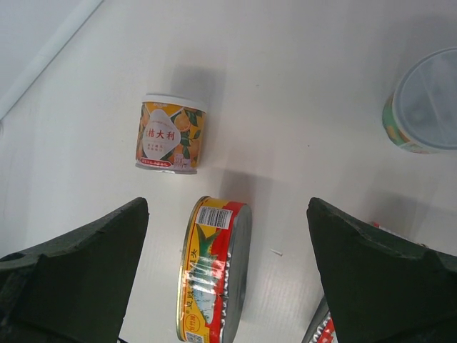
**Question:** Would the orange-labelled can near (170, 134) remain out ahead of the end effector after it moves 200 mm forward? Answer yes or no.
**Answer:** No

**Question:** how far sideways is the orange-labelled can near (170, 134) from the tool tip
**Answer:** 0.055 m left

